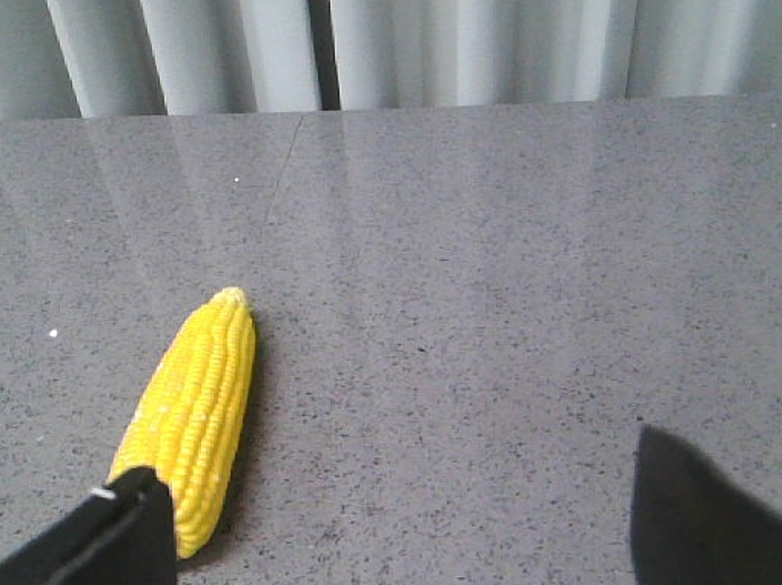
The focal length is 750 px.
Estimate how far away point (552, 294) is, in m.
0.481
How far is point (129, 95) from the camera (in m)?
0.756
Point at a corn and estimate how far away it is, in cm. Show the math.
Position in the image: (195, 416)
Edge pixels: (139, 405), (242, 432)
Apparent size = √((242 − 139)² + (432 − 405)²) = 106 px
Real size ≈ 4.9 cm
Depth = focal length × real size ÷ apparent size = 750 × 4.9 ÷ 106 = 34.7 cm
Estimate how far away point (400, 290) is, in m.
0.493
